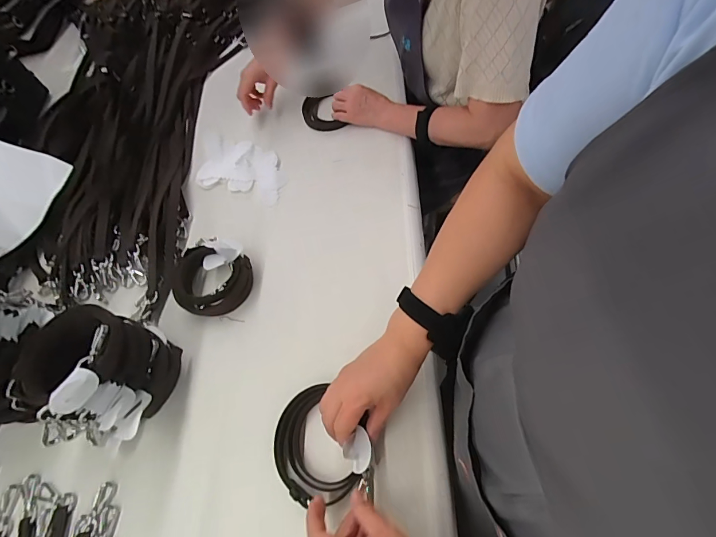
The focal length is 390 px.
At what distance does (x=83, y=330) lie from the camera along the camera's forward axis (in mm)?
447

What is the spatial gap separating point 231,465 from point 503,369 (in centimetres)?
36.5

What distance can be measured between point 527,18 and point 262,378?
59.8 cm

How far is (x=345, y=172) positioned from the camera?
2.264 ft

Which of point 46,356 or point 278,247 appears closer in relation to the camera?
point 46,356

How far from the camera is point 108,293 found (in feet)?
1.987

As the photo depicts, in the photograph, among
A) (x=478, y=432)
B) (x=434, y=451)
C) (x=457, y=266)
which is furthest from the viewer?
(x=434, y=451)

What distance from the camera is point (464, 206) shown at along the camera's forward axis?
0.383 meters

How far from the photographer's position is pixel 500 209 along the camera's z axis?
358 mm

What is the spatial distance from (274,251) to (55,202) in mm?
396

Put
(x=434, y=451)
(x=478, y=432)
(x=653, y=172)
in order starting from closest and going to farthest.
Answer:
(x=653, y=172) → (x=478, y=432) → (x=434, y=451)

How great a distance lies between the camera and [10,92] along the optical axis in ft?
2.689

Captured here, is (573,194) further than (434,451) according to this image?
No

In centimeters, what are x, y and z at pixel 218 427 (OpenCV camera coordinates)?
(-18.4, 20.9, 51.0)

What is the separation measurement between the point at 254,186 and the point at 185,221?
5.16 inches

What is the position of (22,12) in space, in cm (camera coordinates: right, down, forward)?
(-88.3, -67.4, 101.7)

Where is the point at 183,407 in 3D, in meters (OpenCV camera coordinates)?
(-0.229, 0.183, 0.509)

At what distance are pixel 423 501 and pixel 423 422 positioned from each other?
81mm

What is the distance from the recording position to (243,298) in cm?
56.7

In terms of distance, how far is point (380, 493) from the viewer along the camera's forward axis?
0.420 m

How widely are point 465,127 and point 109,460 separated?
66.4cm

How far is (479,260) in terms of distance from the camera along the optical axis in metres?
0.383
